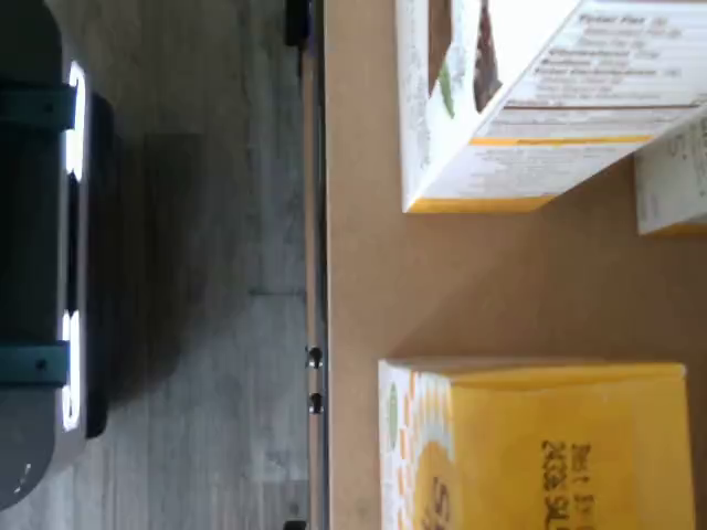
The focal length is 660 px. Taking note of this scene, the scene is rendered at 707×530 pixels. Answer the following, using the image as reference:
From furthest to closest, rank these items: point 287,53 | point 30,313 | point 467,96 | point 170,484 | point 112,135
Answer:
point 287,53 > point 170,484 > point 112,135 > point 30,313 > point 467,96

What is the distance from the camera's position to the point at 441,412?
129 mm

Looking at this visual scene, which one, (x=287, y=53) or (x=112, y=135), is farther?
(x=287, y=53)

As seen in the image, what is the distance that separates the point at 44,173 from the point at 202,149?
0.390 meters

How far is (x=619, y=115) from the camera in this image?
15.0cm

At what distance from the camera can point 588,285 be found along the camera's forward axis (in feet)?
0.862

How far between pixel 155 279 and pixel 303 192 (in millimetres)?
257

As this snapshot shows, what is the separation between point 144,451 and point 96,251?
1.007ft

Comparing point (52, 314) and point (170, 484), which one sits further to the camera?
point (170, 484)

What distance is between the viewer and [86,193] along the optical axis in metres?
0.733

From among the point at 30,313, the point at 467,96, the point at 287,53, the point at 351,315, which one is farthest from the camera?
the point at 287,53

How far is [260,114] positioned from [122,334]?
15.37 inches

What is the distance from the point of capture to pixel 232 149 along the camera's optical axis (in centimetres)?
102.2

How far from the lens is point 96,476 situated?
3.121 feet

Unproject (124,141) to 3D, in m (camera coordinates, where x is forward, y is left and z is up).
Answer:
(1.008, 0.359, 0.203)

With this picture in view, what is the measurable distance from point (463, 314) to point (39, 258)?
514mm

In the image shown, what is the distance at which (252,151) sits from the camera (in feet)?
3.362

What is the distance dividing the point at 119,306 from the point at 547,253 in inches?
33.00

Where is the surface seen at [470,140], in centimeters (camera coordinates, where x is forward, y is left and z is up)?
(16.5, -2.7, 3.4)

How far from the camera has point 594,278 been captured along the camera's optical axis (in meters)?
0.263

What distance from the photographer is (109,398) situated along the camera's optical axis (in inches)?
38.00

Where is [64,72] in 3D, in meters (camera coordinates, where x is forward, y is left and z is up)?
(0.663, 0.295, 0.202)

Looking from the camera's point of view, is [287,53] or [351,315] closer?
[351,315]
